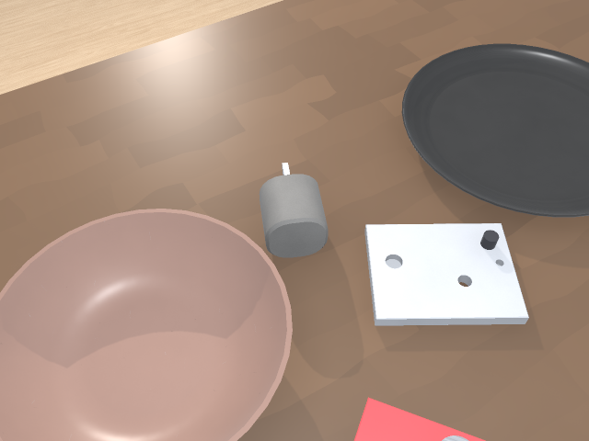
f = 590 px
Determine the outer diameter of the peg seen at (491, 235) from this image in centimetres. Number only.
1.0

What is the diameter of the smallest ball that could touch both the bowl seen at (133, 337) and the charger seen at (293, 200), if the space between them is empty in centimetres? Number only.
1.5

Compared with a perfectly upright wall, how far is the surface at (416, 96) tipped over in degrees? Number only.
65

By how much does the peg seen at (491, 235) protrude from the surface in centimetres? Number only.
0.9

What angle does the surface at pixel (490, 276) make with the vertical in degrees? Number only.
90

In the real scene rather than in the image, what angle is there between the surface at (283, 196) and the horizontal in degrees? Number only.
7

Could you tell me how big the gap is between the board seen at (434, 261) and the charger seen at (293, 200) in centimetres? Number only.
2.8

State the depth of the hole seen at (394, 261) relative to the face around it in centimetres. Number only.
0.5

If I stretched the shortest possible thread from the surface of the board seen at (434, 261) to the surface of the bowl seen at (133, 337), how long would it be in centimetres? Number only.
5.9

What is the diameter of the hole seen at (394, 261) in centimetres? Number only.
1.1

